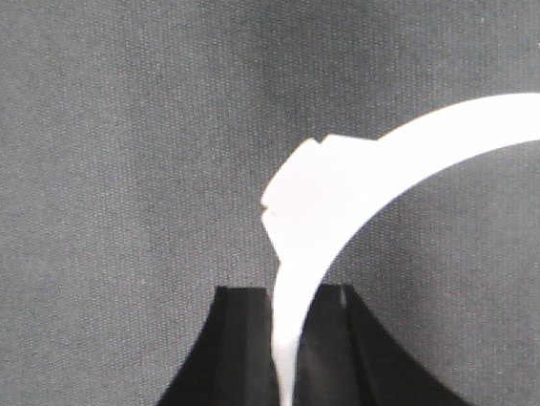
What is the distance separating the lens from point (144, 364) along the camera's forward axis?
0.251 metres

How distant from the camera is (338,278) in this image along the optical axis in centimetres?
23.2

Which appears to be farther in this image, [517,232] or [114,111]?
[114,111]

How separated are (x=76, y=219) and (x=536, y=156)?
0.223 m

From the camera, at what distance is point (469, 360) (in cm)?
22.6

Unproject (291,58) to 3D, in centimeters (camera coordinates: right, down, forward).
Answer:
(1.0, -6.8, 22.2)

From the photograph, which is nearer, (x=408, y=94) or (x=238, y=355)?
(x=238, y=355)

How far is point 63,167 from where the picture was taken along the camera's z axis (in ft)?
0.808

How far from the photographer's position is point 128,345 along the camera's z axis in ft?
0.825

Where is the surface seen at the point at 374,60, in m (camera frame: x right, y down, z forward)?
(0.048, -0.065, 0.217)

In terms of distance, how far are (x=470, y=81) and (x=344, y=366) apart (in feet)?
0.543

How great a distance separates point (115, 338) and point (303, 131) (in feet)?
0.473

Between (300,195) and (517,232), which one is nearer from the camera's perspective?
(300,195)

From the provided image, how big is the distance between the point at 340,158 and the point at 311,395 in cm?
4.8

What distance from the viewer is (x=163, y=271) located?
0.244 meters

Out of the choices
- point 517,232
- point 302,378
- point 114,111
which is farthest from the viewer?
point 114,111

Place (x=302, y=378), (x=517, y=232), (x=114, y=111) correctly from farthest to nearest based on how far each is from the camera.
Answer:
1. (x=114, y=111)
2. (x=517, y=232)
3. (x=302, y=378)

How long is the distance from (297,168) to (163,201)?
5.81 inches

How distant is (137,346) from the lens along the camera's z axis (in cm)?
25.1

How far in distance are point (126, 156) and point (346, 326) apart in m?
0.172

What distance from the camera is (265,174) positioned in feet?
0.757

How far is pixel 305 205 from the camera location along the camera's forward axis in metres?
0.103

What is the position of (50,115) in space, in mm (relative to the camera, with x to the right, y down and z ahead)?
(-110, -44, 244)
